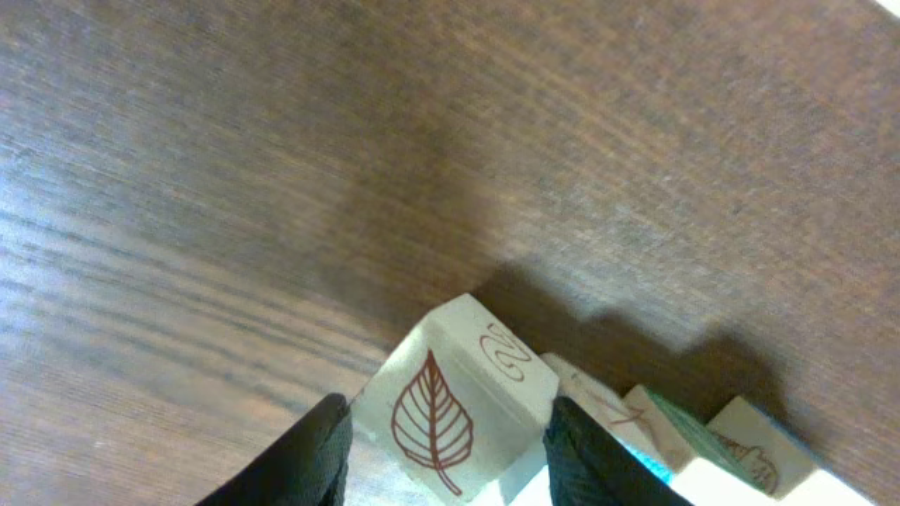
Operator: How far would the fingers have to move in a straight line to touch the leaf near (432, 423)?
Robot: 5 mm
